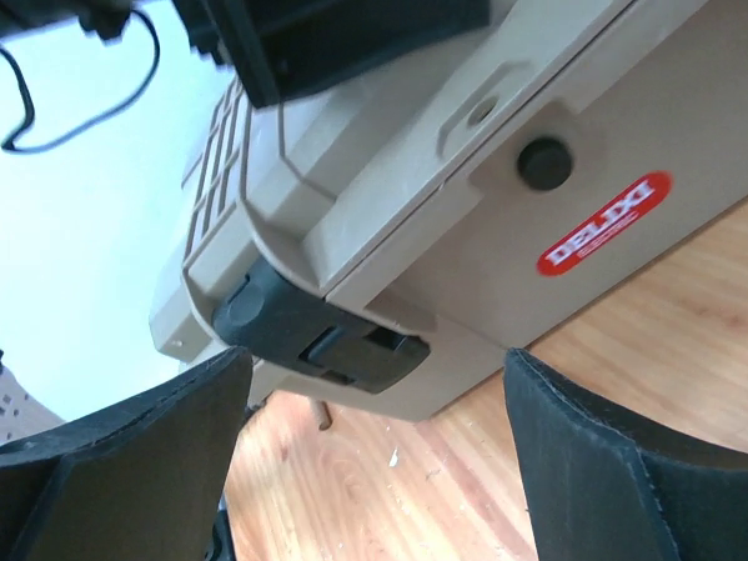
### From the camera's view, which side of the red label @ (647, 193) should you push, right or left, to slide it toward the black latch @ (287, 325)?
Right.

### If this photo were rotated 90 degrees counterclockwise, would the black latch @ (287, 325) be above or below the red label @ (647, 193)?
Below.

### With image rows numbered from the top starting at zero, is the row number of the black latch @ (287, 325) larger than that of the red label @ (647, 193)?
Yes.

